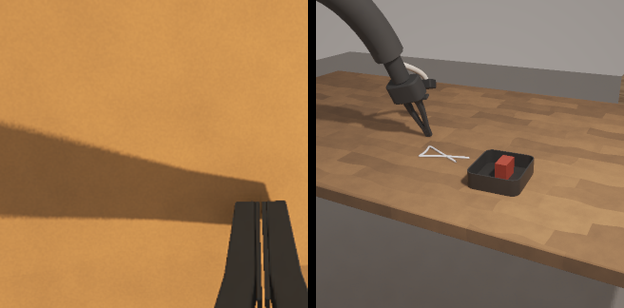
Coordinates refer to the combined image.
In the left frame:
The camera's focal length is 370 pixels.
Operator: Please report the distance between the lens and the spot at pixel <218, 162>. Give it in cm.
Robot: Depth: 11.4 cm.
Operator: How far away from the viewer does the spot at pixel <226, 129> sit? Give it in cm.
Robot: Estimated at 11.1 cm.
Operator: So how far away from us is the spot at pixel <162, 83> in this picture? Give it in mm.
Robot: That's 108 mm.
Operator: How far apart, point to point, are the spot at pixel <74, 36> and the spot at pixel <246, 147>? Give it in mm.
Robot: My estimate is 57 mm.
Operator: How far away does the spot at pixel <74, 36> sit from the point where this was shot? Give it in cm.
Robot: It's about 10.6 cm away.
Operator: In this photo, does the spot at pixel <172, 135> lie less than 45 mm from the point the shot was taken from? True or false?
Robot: False
